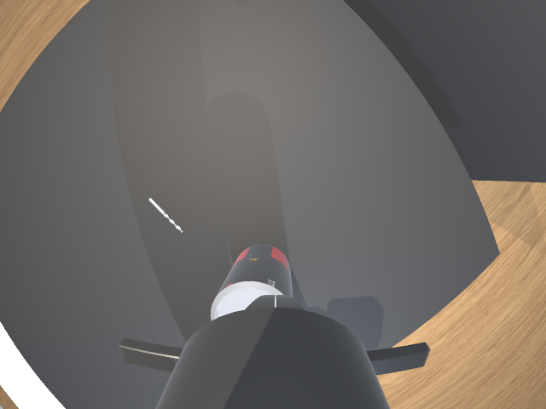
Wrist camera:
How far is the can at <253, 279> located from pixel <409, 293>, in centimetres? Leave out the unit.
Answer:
23.6
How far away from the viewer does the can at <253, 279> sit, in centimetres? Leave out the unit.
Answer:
19.0
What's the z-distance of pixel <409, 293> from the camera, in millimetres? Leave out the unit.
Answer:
305
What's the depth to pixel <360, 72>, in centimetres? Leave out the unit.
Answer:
28.2
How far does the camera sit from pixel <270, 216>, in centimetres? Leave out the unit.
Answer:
30.2
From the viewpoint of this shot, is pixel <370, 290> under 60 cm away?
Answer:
Yes
